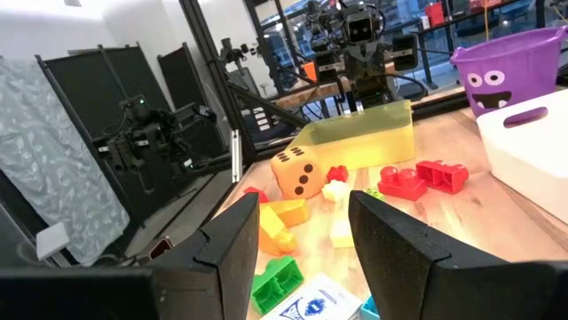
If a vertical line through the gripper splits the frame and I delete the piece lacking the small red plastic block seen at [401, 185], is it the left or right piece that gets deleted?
Left.
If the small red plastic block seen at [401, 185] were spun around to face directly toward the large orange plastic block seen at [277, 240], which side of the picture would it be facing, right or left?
Left.
